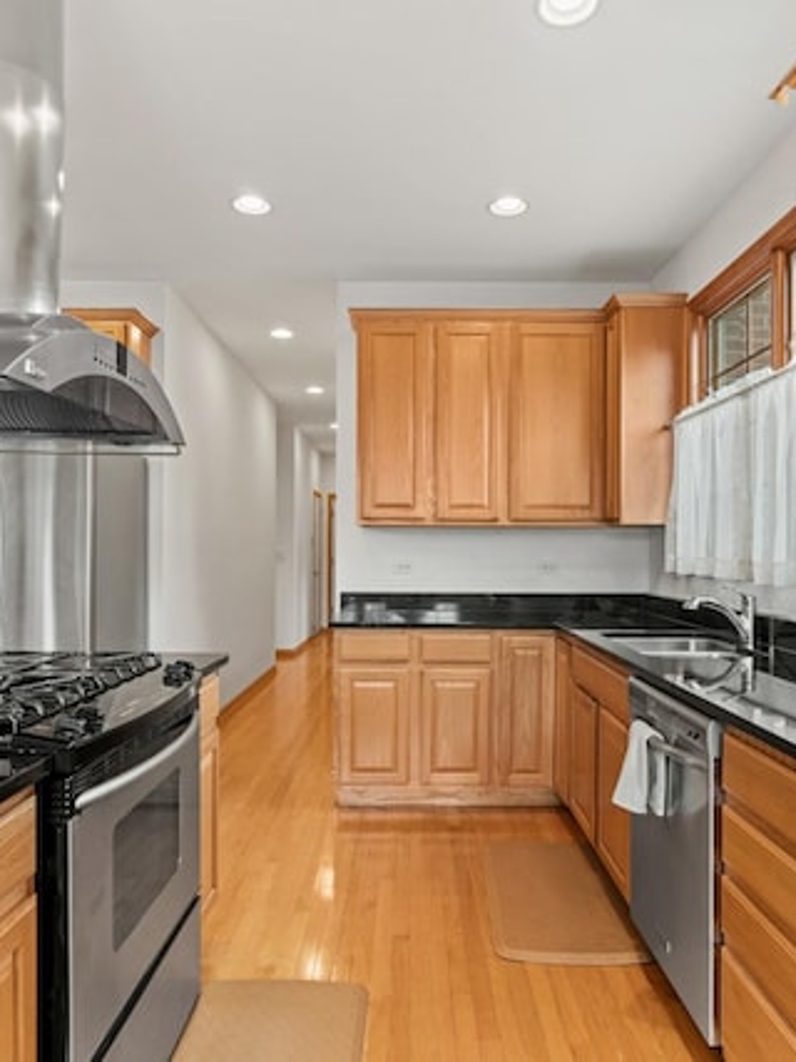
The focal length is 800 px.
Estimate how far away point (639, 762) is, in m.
2.30
